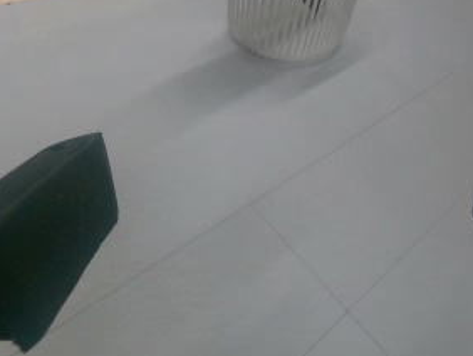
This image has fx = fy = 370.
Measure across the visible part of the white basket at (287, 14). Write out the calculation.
True size ≈ 11.2 cm
Edges: (228, 20), (349, 20)
Apparent size = 349 - 228 = 121 px
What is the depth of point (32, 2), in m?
0.339
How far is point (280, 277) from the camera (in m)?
0.224
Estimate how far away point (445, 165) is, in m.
0.304
